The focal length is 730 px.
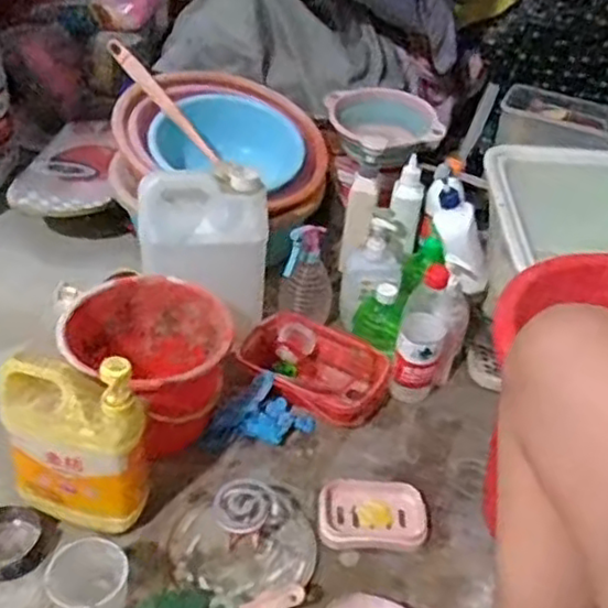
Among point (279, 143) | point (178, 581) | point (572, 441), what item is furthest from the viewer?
point (279, 143)

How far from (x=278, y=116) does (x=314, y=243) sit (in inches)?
12.22

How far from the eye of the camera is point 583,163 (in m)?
1.21

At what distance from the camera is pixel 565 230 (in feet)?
4.24

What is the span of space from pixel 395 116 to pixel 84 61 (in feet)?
2.36

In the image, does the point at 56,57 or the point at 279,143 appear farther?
the point at 56,57

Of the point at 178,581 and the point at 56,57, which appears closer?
the point at 178,581

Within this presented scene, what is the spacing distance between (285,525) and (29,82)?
1.26 metres

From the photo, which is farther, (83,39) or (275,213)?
(83,39)

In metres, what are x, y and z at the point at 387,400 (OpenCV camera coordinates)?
(0.121, 0.141, 1.068)

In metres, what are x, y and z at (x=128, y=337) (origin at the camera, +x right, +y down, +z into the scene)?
(-0.239, 0.046, 1.004)

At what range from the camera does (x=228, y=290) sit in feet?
3.35

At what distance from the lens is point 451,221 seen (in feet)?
3.55

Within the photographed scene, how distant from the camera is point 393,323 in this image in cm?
110.8

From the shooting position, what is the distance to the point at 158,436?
890 mm

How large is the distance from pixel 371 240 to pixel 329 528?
442 mm

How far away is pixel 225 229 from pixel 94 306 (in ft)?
0.66

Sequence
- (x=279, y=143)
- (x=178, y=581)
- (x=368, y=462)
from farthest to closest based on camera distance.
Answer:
1. (x=279, y=143)
2. (x=368, y=462)
3. (x=178, y=581)

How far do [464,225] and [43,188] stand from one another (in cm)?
70.3

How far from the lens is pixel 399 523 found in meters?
0.88

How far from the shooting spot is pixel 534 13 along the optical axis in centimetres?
142.5

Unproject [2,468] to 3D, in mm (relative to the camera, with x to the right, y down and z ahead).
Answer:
(-361, 198, 888)

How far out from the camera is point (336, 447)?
1011mm
